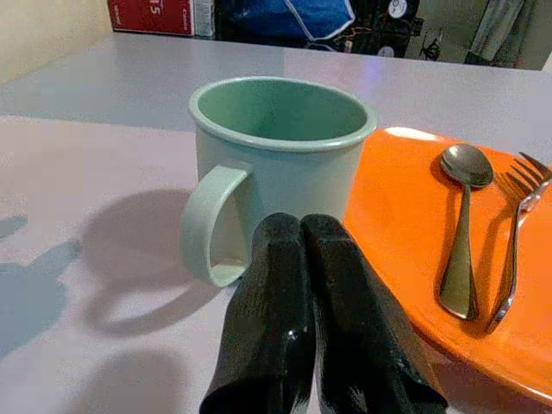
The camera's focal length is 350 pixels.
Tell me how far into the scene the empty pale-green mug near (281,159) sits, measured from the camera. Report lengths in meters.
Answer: roughly 0.133 m
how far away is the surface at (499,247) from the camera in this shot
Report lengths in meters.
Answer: roughly 0.208 m
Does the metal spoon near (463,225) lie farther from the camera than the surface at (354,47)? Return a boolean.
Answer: false
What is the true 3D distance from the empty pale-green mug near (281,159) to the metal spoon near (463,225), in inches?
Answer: roughly 5.8 in
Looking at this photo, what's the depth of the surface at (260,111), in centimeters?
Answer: roughly 19.3 cm
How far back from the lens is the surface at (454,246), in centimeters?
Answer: roughly 20.4 cm
